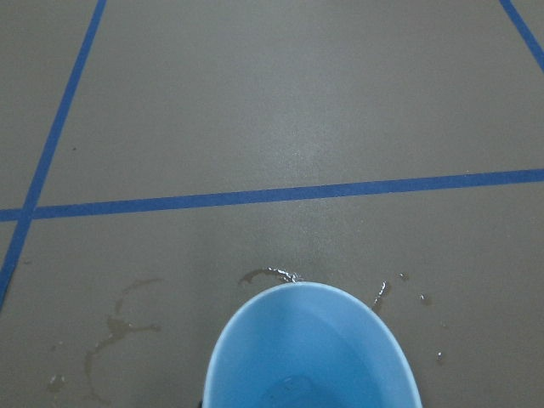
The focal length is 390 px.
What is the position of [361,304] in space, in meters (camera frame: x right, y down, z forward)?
(0.032, 0.037, 0.140)

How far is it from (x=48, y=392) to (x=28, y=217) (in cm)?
12.1

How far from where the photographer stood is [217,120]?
307mm

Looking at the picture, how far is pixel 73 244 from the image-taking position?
0.26 m

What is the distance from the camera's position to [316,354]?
0.17 meters

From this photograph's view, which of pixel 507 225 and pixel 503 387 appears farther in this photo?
pixel 507 225

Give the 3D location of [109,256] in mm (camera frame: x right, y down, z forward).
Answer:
(-105, 35, 251)

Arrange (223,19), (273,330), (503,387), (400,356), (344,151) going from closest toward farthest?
(400,356) → (273,330) → (503,387) → (344,151) → (223,19)

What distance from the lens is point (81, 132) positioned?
1.020ft

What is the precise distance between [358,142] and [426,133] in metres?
0.05

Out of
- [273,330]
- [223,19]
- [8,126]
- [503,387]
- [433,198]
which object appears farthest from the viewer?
[223,19]

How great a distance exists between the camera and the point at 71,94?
334 mm

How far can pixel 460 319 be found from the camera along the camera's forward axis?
217mm

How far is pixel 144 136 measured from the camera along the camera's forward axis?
0.996ft

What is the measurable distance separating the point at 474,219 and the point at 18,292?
28.9cm

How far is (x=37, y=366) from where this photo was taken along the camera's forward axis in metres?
0.22

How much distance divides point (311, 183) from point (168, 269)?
0.361 feet

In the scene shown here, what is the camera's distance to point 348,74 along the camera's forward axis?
32.4 cm

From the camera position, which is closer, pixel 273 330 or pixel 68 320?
pixel 273 330

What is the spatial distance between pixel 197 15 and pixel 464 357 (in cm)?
36.2

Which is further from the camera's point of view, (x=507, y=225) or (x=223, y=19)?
(x=223, y=19)

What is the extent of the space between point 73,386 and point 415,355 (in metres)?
0.18

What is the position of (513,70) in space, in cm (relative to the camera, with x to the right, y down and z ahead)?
(19.4, -10.6, 31.4)
